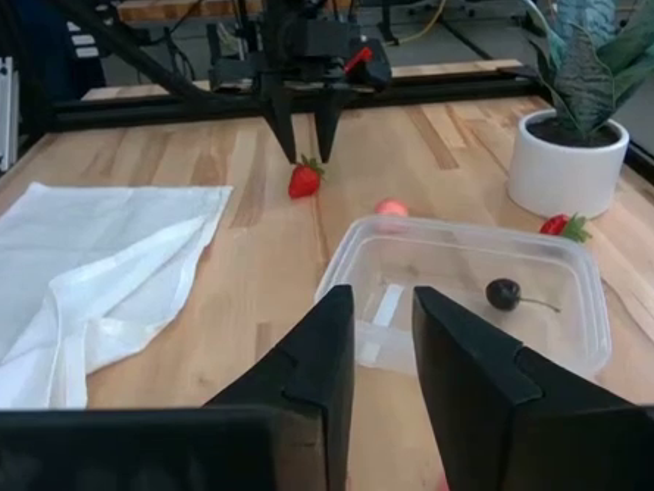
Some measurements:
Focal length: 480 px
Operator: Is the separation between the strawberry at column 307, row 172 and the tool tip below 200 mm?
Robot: No
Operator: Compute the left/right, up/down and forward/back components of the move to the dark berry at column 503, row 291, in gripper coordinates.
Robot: 101 mm to the right / 111 mm down / 212 mm forward
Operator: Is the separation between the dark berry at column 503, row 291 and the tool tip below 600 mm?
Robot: Yes
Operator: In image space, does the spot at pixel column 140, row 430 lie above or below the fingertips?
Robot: Below
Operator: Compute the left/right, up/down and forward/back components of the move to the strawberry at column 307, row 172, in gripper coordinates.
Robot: 54 mm to the left / 67 mm down / 387 mm forward
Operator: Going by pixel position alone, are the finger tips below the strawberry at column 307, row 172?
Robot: Yes
